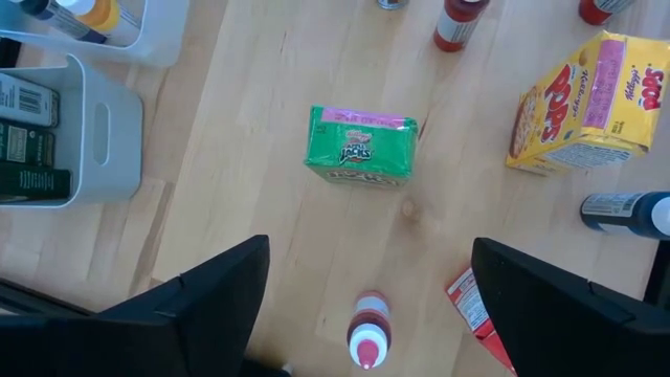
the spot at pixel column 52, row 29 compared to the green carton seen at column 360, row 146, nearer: the green carton seen at column 360, row 146
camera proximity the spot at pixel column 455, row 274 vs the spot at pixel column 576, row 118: the spot at pixel column 576, row 118
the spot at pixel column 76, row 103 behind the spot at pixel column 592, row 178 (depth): 2.7 inches
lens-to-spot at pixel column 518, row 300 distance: 3.3 inches
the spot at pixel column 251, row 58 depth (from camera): 14.2 inches
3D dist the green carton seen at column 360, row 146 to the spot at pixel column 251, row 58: 8.4 inches
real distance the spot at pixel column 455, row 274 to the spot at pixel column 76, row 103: 17.9 inches
